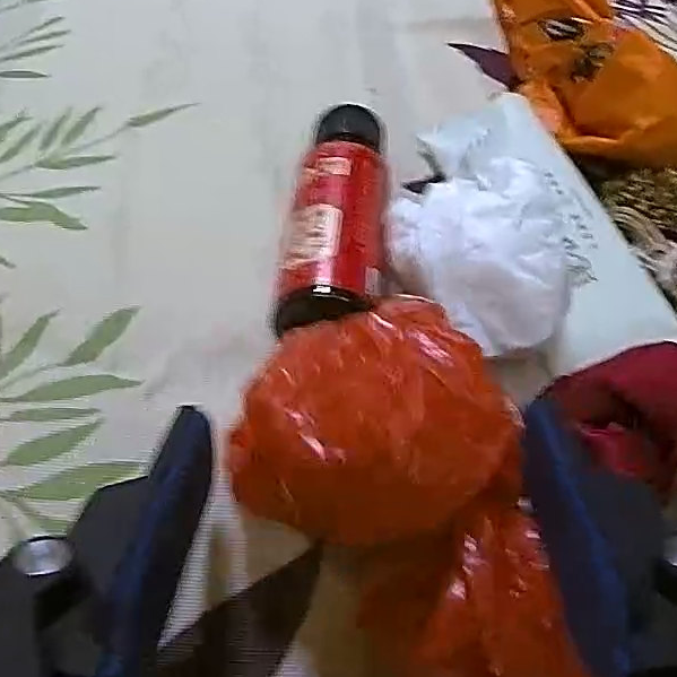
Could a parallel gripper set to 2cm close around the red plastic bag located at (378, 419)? Nope
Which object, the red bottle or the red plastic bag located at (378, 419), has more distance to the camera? red bottle
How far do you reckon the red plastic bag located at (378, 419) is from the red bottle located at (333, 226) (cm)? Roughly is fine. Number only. 6
